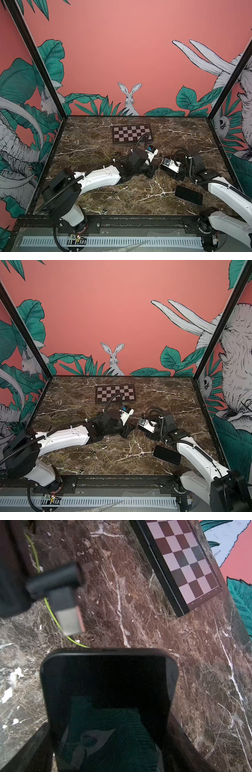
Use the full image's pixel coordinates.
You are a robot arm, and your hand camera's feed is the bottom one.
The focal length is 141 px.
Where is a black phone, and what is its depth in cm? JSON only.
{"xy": [109, 685], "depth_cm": 6.9}
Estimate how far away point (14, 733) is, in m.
0.152
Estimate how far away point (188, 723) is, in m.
0.246
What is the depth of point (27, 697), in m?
0.163
